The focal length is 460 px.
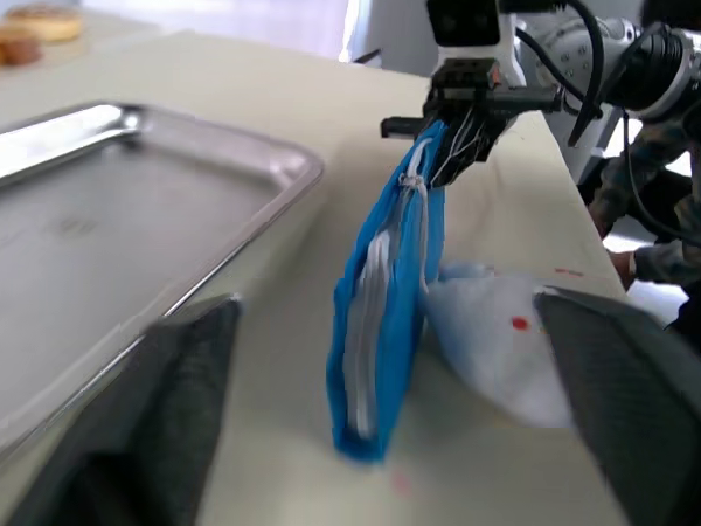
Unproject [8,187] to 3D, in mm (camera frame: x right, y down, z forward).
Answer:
(-236, -52, 310)

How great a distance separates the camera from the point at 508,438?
196 millimetres

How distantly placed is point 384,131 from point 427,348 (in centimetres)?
16.0

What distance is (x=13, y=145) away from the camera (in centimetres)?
31.9

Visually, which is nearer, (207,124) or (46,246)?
(46,246)

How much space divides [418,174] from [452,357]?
8.4cm

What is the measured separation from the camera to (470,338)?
0.21 meters

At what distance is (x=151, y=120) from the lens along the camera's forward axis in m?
0.39

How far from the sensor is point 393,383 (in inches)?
7.19

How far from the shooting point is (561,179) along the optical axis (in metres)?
0.46

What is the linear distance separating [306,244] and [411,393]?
0.412 ft

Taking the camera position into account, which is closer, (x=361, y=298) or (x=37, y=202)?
(x=361, y=298)

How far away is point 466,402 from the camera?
0.21 meters

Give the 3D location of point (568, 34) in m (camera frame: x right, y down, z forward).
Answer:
(0.153, -0.160, 0.318)

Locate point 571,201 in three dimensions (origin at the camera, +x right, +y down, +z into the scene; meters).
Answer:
(0.199, -0.055, 0.413)

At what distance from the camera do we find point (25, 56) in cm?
52.2

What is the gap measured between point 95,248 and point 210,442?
0.23 meters

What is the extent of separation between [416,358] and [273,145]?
21.2cm

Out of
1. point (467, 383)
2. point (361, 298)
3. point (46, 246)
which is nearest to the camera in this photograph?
point (361, 298)

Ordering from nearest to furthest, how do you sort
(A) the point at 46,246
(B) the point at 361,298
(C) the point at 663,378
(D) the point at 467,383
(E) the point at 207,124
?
(C) the point at 663,378 → (B) the point at 361,298 → (D) the point at 467,383 → (A) the point at 46,246 → (E) the point at 207,124

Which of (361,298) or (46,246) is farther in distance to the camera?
(46,246)

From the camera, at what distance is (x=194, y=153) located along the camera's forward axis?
382 mm
